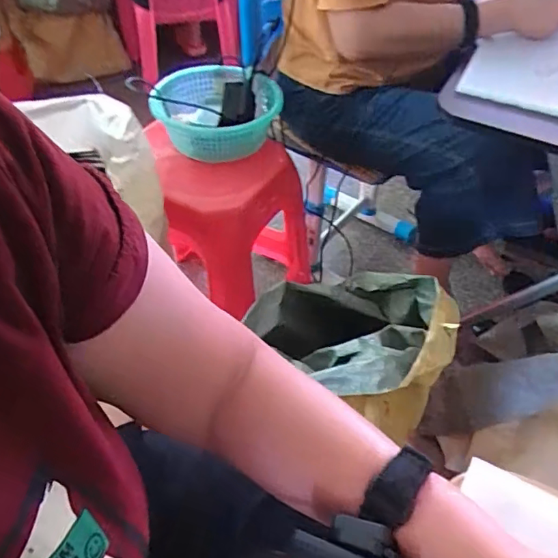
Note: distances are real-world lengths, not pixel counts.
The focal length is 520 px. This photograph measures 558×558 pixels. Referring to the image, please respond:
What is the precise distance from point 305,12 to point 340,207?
0.706 metres

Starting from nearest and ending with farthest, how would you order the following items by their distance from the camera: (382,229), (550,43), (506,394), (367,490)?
(367,490), (550,43), (506,394), (382,229)

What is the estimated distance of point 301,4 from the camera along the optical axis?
102.0cm

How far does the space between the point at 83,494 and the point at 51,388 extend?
0.053m

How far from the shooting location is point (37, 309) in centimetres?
21.3

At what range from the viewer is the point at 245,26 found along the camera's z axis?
3.922ft

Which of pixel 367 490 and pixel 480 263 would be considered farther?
pixel 480 263

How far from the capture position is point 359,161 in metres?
1.083

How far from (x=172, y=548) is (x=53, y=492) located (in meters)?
0.243

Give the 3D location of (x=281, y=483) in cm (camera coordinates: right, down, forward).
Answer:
(0.2, 13.2, 34.0)

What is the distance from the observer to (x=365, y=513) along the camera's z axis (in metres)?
0.303

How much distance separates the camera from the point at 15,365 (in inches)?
8.22

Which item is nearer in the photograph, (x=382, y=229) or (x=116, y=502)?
(x=116, y=502)

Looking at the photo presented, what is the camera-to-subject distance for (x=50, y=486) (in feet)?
0.727

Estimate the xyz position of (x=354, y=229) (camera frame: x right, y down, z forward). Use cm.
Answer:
(22.9, -15.0, 159.5)

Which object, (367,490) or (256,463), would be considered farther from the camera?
(256,463)

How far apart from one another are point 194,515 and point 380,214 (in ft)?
4.161

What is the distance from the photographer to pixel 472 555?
27.6 cm

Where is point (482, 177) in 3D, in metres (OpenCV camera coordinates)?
(0.361, -0.179, 0.925)

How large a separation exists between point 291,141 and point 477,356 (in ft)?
2.051

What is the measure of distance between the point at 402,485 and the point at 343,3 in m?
0.769

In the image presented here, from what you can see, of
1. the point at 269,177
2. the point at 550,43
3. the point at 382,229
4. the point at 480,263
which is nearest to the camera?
the point at 550,43

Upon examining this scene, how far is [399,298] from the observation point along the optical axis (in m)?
0.891
